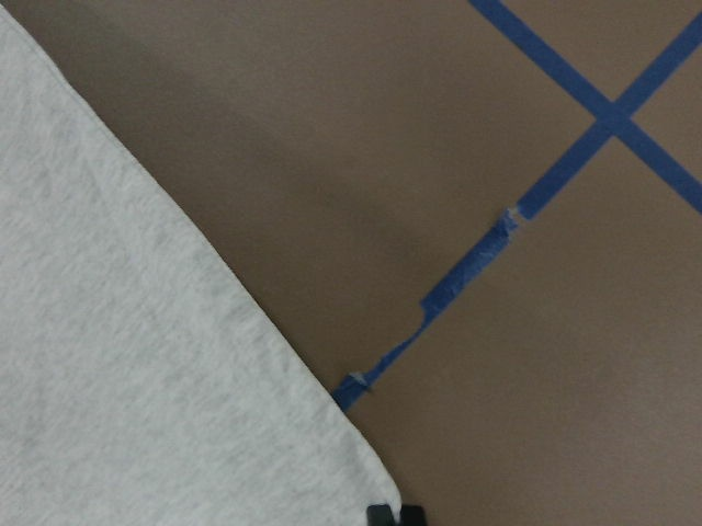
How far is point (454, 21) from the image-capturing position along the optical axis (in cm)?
23.1

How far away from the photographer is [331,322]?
224mm

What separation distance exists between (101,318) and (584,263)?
214mm

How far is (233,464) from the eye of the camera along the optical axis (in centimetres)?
21.4

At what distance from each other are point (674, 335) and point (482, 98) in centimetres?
13.3

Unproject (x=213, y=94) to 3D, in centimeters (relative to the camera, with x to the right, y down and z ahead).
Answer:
(-6.4, -7.7, 23.3)

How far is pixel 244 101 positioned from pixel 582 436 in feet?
0.690

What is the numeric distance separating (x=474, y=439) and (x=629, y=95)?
0.547 ft

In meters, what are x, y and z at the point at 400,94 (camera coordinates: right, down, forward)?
(0.022, -0.076, 0.230)

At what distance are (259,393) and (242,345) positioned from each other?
0.070 ft

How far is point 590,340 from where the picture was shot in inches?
8.63

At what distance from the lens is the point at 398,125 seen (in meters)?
0.229

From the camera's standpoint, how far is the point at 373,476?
19.5cm

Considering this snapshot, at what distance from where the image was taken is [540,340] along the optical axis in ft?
0.721

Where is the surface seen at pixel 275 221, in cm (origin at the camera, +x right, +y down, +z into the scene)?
(-3.4, -1.8, 22.8)

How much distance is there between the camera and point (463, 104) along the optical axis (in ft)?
0.749

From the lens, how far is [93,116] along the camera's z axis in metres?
0.231

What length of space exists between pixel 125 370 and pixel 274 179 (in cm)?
10.7
